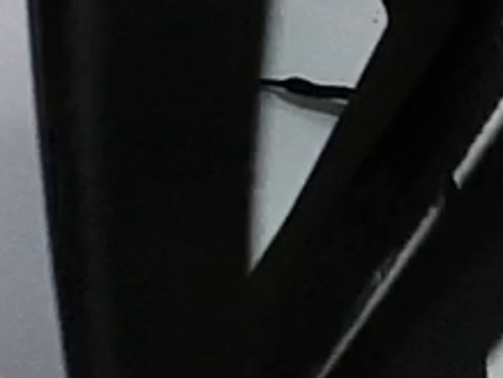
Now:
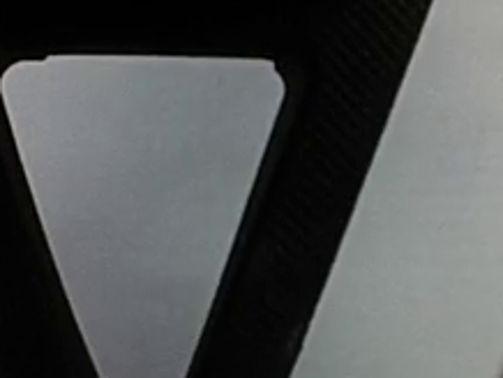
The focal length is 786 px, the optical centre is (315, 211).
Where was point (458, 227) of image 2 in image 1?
hidden
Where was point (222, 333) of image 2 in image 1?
moved
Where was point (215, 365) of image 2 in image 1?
moved
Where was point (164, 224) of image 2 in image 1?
hidden
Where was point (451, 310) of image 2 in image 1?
out of view
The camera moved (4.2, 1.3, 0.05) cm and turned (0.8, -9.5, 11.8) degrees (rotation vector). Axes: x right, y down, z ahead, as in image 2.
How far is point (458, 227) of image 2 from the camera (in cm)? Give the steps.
Same point in image 1: hidden, so can't triangulate
Depth by eye ~ 20.7 cm
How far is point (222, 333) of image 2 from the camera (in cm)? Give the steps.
Same point in image 1: it moved, so can't triangulate
Depth by eye ~ 9.1 cm
